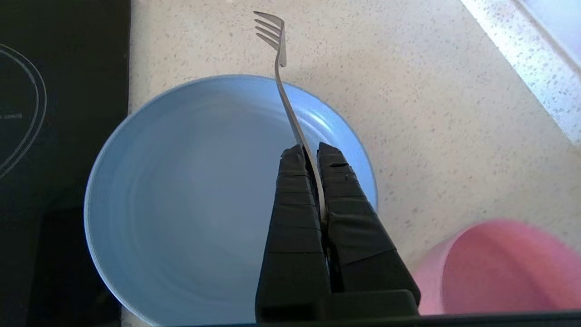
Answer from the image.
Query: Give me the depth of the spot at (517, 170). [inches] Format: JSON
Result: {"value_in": 11.1}
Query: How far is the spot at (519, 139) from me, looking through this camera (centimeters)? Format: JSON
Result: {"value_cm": 29.8}
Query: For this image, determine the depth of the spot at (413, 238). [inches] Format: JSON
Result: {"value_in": 9.4}
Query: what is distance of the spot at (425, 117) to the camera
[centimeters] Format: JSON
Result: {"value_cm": 30.0}
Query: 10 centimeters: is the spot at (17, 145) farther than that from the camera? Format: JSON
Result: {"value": true}
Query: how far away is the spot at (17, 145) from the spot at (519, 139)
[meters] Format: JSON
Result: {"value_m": 0.452}
